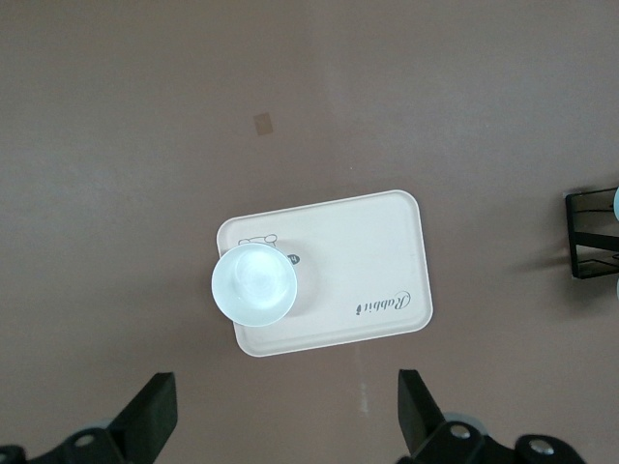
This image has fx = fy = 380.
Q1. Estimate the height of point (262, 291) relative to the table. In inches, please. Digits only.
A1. 0.7

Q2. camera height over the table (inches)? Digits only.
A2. 22.3

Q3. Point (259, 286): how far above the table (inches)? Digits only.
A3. 0.7

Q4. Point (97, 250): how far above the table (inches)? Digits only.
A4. 0.0

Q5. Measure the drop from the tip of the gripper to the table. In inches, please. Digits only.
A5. 16.1

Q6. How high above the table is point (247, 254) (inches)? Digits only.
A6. 0.9

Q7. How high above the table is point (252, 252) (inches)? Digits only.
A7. 1.0

